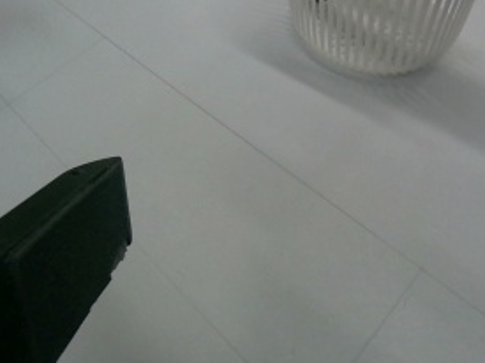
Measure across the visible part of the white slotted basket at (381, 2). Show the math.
Real span ~ 11.3 cm
Edge pixels: (291, 7), (470, 7)
Span in the image = 470 - 291 = 179 px
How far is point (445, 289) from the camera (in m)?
0.193
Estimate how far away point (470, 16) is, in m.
0.293
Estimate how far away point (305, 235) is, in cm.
21.6
